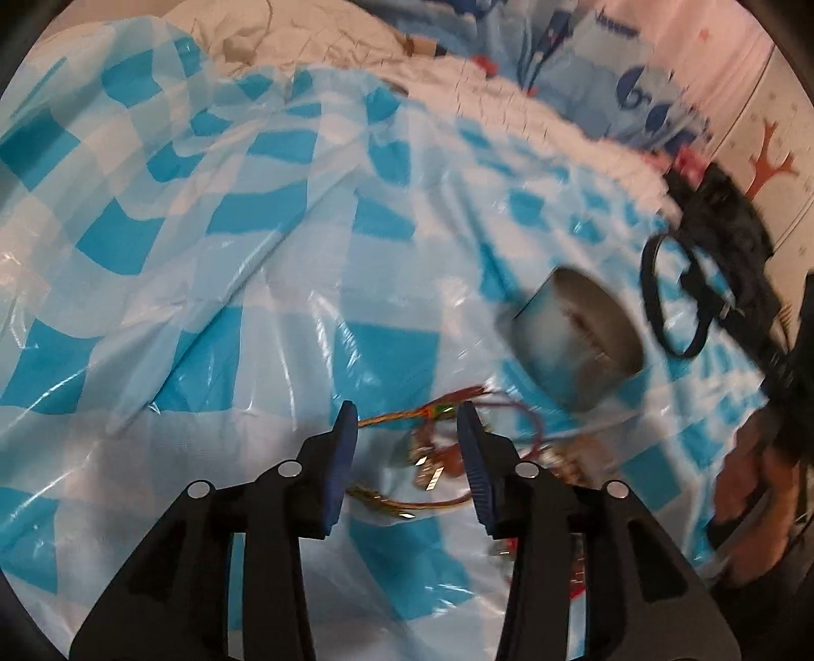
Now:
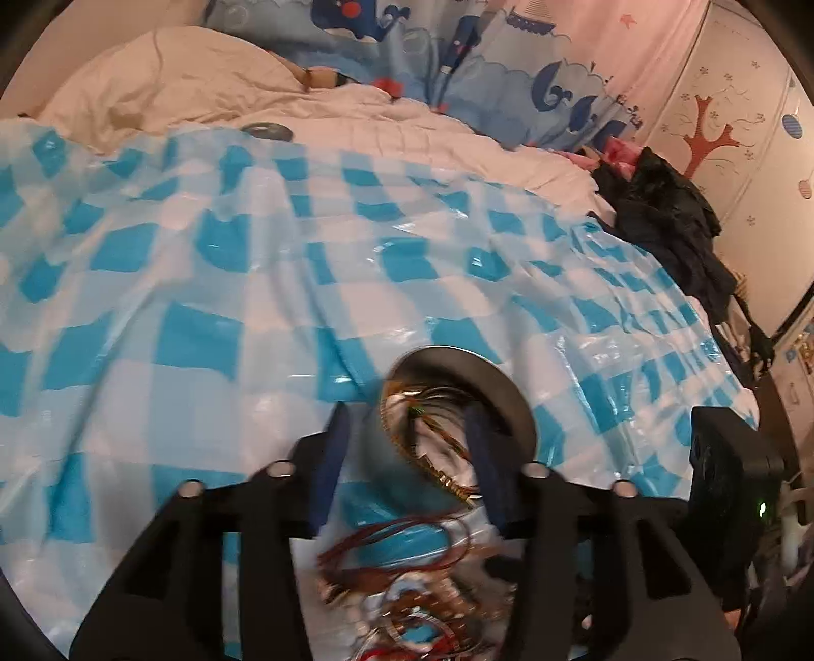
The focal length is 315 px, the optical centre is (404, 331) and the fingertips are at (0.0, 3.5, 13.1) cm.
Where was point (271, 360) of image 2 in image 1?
[440, 257]
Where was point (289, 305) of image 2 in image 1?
[452, 219]
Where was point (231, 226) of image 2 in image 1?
[389, 149]
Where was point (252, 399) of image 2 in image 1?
[430, 280]
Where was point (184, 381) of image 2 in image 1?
[380, 251]
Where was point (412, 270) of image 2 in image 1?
[533, 219]
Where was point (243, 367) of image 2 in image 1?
[419, 256]
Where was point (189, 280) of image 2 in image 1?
[370, 177]
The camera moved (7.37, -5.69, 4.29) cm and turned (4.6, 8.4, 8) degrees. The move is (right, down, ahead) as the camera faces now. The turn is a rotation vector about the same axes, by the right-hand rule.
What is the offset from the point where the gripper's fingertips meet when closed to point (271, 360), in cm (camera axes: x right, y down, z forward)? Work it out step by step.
Same point in image 1: (440, 257)
Lens distortion: too large to triangulate
Depth by eye ~ 18.9 cm
Right of the camera ~ -8.5 cm
Down from the camera ~ 1.9 cm
From the fingertips = (right, down, depth) - fingertips = (-8.5, 1.9, 18.9) - (0.0, 3.5, 13.1) = (-8.5, -1.6, 5.8) cm
Between the fingers? no
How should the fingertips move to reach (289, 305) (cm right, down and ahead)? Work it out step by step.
Same point in image 1: (452, 219)
Lens distortion: too large to triangulate
Depth by eye ~ 21.8 cm
Right of the camera ~ -8.3 cm
Down from the camera ~ -1.9 cm
From the fingertips = (right, down, depth) - fingertips = (-8.3, -1.9, 21.8) - (0.0, 3.5, 13.1) = (-8.3, -5.4, 8.7) cm
Between the fingers? no
